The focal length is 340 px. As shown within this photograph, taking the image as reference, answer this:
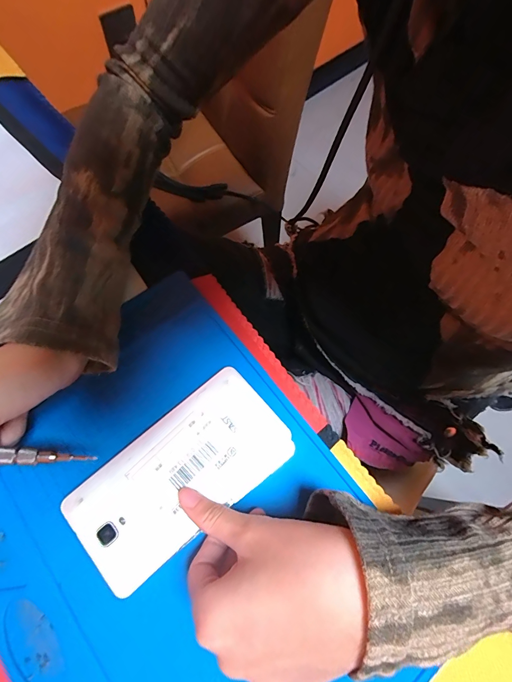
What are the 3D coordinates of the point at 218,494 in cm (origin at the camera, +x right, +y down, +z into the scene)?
(-2.5, 10.0, 22.2)

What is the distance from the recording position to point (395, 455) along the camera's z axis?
417 millimetres

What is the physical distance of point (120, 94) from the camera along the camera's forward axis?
0.281 meters

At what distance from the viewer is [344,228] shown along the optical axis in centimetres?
40.6

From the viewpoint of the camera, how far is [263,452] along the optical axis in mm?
232

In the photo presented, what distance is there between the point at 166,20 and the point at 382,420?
1.419 ft

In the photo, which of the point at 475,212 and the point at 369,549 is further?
the point at 475,212

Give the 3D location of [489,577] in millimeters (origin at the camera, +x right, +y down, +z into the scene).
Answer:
(100, 101, 145)

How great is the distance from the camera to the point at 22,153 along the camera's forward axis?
0.323 m

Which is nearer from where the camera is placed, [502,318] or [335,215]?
[502,318]

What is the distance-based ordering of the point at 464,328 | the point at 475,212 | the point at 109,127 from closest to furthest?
the point at 475,212
the point at 109,127
the point at 464,328

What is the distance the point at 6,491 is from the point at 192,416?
130mm

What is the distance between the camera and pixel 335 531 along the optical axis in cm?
16.1

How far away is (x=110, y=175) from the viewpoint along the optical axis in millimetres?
264

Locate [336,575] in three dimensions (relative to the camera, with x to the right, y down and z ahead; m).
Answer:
(0.034, 0.099, 0.143)

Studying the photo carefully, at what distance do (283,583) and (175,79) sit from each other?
35.8 cm

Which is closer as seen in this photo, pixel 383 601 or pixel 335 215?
pixel 383 601

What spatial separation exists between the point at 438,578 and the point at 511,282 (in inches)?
6.35

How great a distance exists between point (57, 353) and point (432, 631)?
0.231 m

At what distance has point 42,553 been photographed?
0.217m

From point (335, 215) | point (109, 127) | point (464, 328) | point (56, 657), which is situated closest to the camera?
point (56, 657)

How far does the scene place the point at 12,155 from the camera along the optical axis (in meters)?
0.321

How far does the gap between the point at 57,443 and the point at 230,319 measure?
6.17 inches
